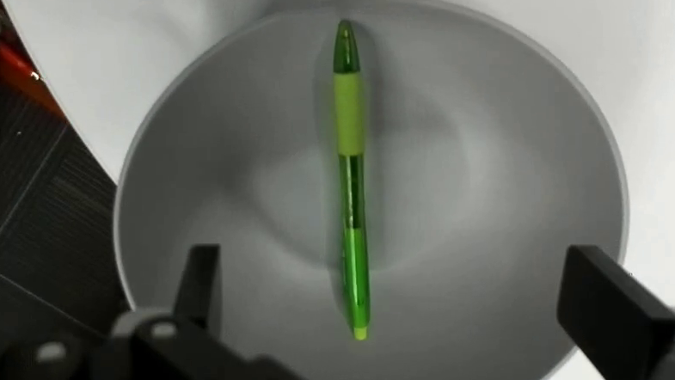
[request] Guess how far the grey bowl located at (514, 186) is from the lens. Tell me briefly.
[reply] The camera is 0.262 m from the grey bowl located at (514, 186).
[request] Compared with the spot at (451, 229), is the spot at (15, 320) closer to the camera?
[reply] no
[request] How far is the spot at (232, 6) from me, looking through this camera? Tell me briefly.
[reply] About 0.242 m from the camera.
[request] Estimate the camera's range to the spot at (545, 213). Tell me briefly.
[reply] The spot at (545, 213) sits about 0.251 m away.
